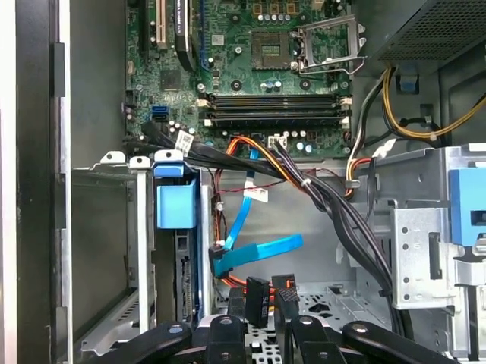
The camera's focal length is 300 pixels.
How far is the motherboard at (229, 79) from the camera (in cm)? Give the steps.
Real span ≈ 24.2 cm
Endpoints: (126, 79), (349, 79)
Apparent span = 349 − 126 = 223 px
Distance from the camera = focal length × real span / apparent span = 300 × 24.2 / 223 = 32.6 cm
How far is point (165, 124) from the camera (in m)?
0.321
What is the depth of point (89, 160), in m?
0.239
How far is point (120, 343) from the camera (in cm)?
19.2
